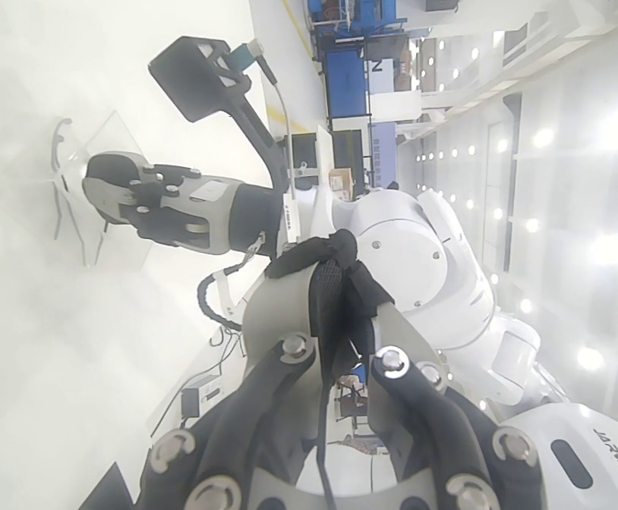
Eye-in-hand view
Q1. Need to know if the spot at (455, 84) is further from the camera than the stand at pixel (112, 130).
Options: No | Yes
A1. Yes

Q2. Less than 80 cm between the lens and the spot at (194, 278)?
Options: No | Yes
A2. Yes

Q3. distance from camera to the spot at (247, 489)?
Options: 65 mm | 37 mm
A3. 65 mm

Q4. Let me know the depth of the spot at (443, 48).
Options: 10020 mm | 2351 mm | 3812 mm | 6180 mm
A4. 6180 mm

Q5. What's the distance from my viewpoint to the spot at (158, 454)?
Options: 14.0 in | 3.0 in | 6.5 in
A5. 3.0 in

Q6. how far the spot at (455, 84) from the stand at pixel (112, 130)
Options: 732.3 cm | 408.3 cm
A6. 732.3 cm

